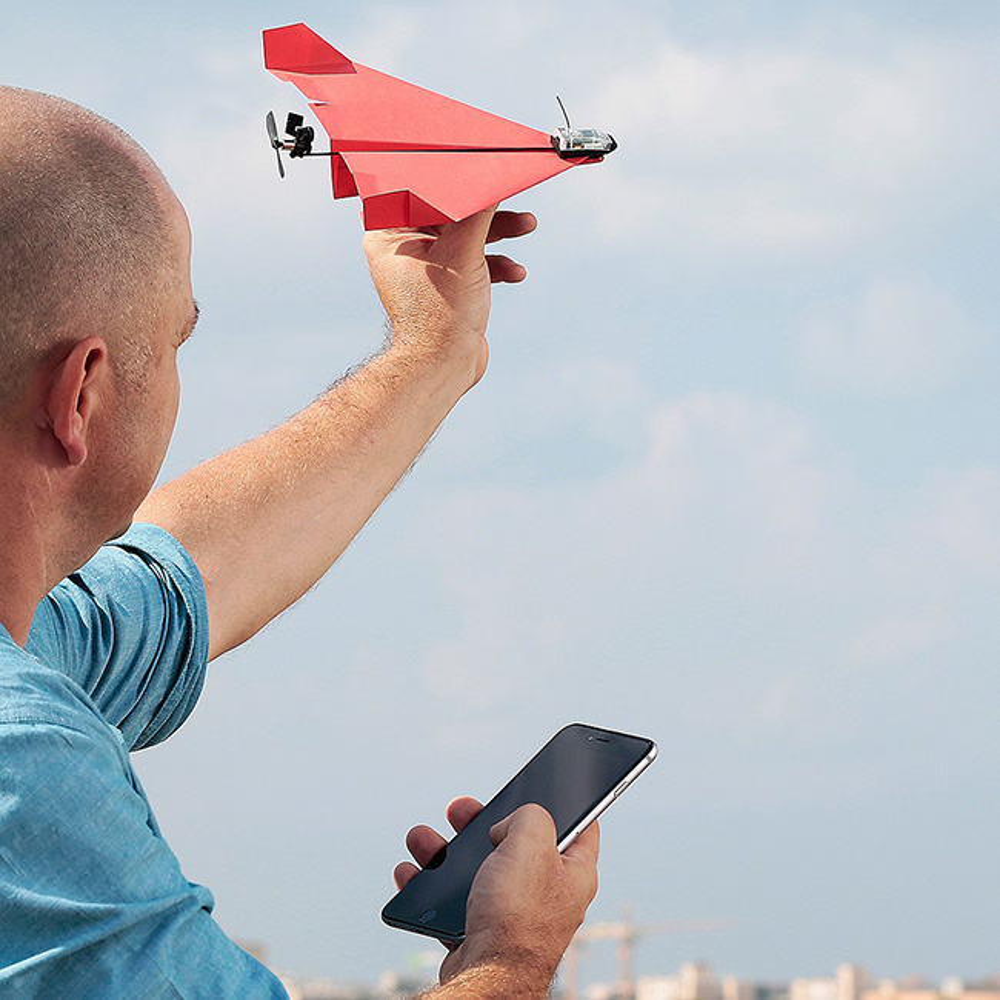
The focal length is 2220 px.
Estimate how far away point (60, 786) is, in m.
0.82
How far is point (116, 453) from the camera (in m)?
0.91
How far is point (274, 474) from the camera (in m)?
1.27
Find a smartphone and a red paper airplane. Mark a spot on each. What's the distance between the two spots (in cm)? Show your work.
Smartphone: pixel (539, 782), depth ≈ 105.2 cm
Red paper airplane: pixel (414, 139), depth ≈ 123.8 cm
Gap in the image plane ≈ 34.1 cm
Depth gap = 123.8 - 105.2 = 18.6 cm
Total distance = √(gap in the image plane² + depth gap²) = √(34.1² + 18.6²) = 38.8 cm
